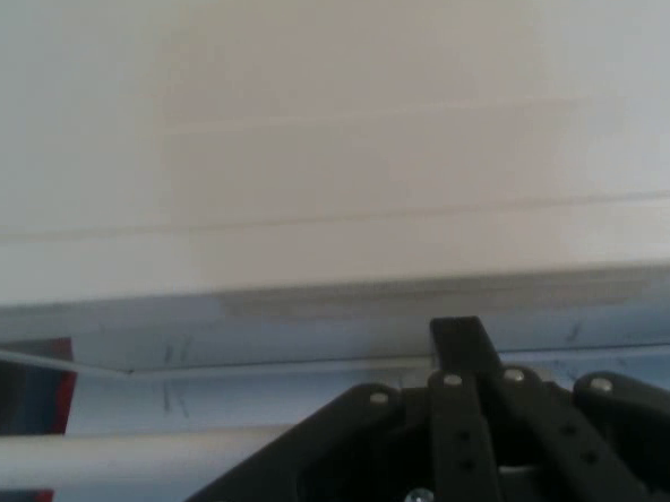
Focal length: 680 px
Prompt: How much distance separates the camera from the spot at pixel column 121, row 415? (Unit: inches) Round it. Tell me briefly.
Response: Depth: 20in.

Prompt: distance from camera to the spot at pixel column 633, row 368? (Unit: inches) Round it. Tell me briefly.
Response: It's about 18in away.

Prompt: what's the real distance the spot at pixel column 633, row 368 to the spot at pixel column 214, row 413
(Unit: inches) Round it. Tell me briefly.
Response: Somewhere around 12in.

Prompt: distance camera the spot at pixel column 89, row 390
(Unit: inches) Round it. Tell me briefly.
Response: The depth is 20in.

